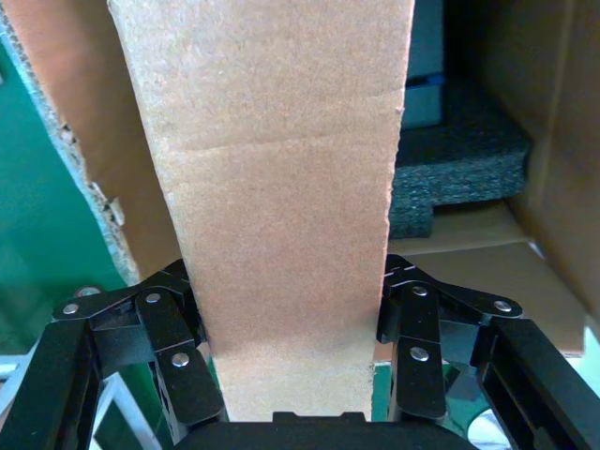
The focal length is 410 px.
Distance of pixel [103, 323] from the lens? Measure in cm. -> That's 11.0 centimeters.
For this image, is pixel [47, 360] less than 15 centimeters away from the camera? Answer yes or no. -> Yes.
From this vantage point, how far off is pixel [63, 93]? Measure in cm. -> I'd say 20.5 centimeters.
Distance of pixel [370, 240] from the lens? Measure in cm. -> Pixel [370, 240] sits about 11.1 centimeters away.
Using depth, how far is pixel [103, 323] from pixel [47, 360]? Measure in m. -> Somewhere around 0.020 meters.
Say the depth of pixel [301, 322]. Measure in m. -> 0.126 meters, roughly.
